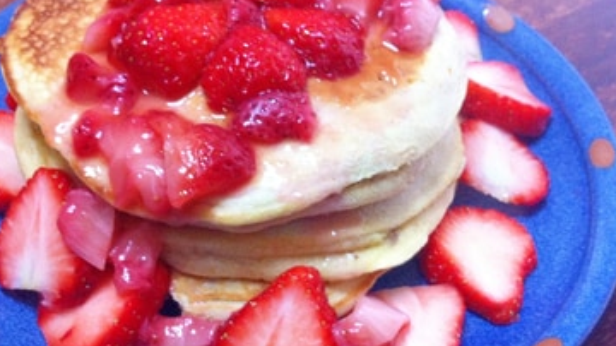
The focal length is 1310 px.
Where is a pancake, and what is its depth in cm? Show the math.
Position in the image: (284, 170)
Endpoints: (0, 47), (435, 143)
Apparent size = √((435 - 0)² + (143 - 47)²) = 445 px
Physical size ≈ 11.4 cm
Depth = focal length · physical size / apparent size = 1310 · 11.4 / 445 = 33.6 cm
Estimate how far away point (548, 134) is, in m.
0.407
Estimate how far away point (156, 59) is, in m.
0.322
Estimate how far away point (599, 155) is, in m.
0.391
